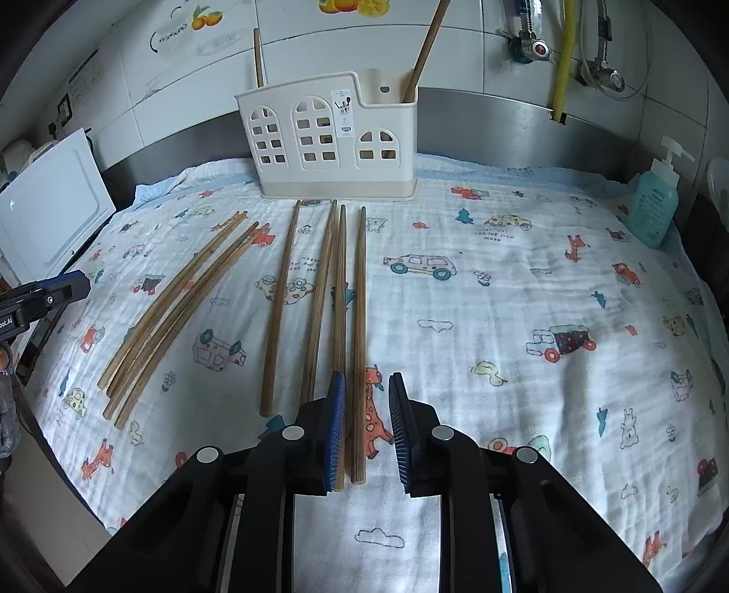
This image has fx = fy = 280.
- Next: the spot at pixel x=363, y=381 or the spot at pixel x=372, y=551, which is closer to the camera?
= spot at pixel x=372, y=551
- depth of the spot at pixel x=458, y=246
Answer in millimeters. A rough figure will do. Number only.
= 222
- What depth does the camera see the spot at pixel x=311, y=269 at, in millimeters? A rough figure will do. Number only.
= 214
